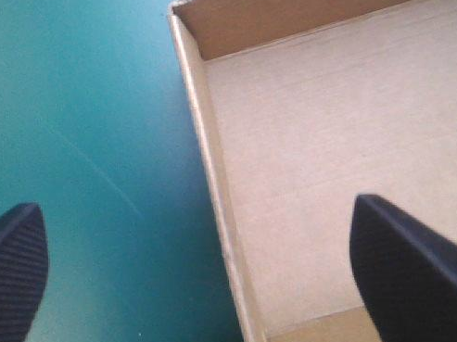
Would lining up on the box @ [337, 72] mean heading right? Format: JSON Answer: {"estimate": true}
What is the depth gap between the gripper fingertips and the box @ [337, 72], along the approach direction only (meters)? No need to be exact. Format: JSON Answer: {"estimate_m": 0.19}
